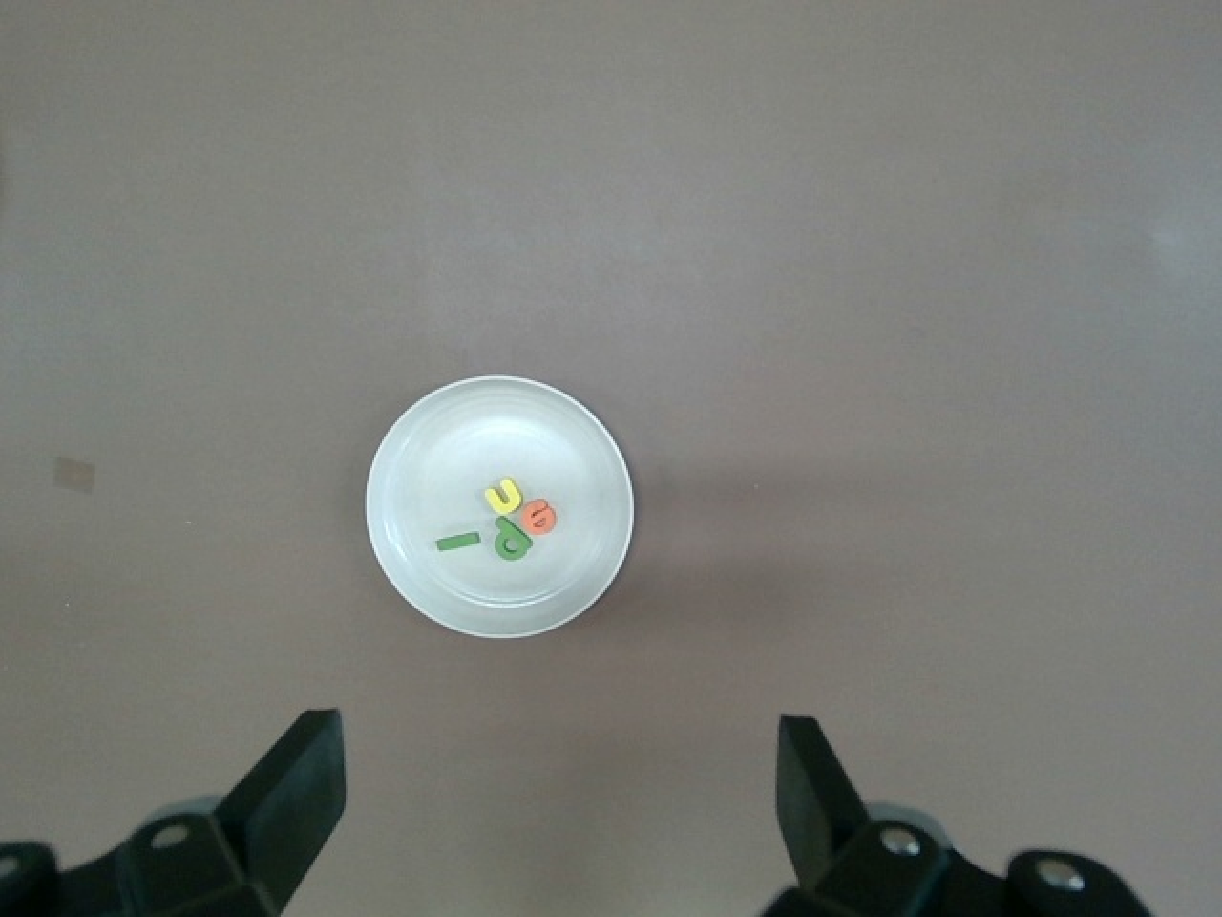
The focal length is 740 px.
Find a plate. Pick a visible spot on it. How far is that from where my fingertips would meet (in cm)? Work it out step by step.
Where the fingertips would meet: at (567, 730), depth ≈ 16.4 cm
Plate: at (499, 495), depth ≈ 56.4 cm
Ahead = object depth − fingertip depth = 56.4 − 16.4 = 40.0 cm
Right of the fingertips ≈ -7.8 cm
Down from the fingertips ≈ -3.4 cm
Straight-line distance = √(ahead² + right² + down²) = √(40.0² + (-7.8)² + (-3.4)²) = 40.9 cm
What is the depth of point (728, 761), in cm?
59.9
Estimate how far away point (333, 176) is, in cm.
53.7
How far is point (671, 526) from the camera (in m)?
0.574
